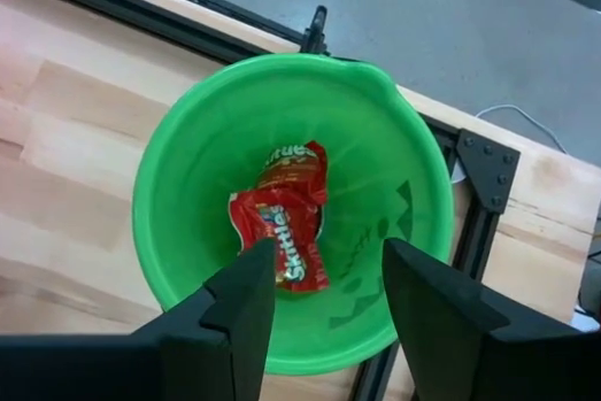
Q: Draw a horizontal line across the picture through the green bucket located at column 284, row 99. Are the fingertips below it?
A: yes
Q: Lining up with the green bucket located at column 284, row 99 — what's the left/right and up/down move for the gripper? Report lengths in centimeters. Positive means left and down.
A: (2.3, -2.9)
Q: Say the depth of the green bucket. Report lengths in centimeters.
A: 23.4
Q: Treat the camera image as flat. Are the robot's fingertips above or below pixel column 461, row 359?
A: above
